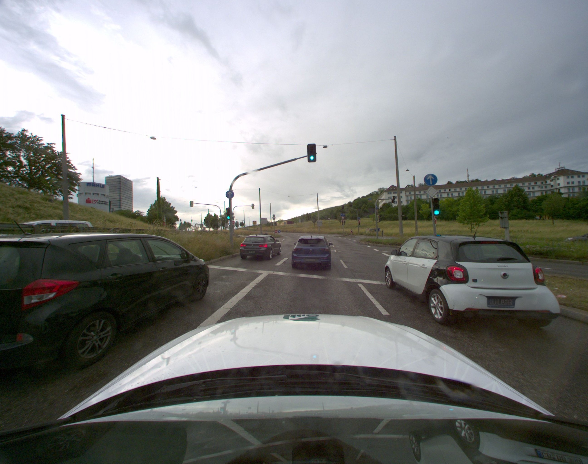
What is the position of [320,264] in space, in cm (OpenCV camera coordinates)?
(90, 137, 892)

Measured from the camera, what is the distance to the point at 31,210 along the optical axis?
2234 centimetres

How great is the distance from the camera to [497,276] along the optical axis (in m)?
3.40

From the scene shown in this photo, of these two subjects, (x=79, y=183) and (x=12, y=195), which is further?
(x=79, y=183)

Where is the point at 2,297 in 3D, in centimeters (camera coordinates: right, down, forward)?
(-273, 61, 203)

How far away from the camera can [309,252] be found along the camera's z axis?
903 centimetres

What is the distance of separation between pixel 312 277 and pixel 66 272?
21.9ft

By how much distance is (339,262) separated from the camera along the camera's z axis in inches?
454

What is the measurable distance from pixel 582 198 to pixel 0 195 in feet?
322

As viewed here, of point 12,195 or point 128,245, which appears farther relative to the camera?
point 12,195

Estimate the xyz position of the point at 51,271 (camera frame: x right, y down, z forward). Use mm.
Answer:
(-2598, 422, 2315)

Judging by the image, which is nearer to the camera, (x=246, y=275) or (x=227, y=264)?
(x=246, y=275)

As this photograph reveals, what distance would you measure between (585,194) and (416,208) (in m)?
48.0

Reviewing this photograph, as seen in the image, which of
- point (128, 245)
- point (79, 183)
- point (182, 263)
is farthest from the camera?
point (79, 183)

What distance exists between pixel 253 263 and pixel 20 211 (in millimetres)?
25753

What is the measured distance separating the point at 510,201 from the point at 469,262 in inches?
3657

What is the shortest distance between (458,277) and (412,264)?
1243mm

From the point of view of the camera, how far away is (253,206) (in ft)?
146

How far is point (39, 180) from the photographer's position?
105ft

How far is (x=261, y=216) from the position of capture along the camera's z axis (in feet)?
184

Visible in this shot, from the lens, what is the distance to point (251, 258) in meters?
11.9

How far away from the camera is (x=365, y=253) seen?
1611cm

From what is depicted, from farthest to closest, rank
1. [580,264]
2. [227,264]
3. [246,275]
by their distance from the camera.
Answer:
[580,264] → [227,264] → [246,275]
